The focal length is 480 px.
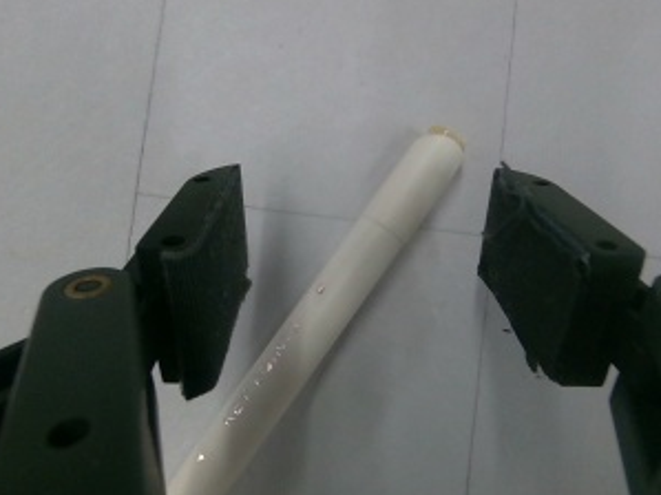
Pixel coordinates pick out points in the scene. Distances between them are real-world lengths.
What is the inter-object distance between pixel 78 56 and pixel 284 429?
111mm

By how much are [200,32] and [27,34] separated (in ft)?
0.150

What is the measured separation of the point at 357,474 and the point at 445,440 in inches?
0.95

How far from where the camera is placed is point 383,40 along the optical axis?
127 millimetres

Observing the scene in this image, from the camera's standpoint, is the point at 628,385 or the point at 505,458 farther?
the point at 505,458

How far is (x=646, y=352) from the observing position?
0.234 feet

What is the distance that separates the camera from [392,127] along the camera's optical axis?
0.126 meters

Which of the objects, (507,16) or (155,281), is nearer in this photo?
(155,281)

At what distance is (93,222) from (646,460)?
0.126 m

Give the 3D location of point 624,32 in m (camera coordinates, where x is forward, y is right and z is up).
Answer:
(0.127, 0.078, 0.058)

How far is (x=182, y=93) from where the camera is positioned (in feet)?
0.413

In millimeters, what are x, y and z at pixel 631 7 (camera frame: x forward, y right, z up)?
(127, 80, 64)

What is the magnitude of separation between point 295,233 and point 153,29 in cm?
6.6

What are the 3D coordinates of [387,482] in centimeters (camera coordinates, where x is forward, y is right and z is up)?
(12.1, 1.5, -6.0)

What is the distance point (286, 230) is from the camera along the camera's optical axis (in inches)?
4.90

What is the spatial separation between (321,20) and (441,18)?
3.2 centimetres

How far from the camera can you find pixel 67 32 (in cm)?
12.7

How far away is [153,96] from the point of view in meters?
0.126

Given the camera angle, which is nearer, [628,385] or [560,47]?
[628,385]

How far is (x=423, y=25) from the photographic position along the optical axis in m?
0.127

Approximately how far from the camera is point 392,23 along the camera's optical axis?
127 mm

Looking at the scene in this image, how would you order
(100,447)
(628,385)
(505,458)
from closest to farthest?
(100,447) < (628,385) < (505,458)

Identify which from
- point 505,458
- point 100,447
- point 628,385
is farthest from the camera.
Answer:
point 505,458
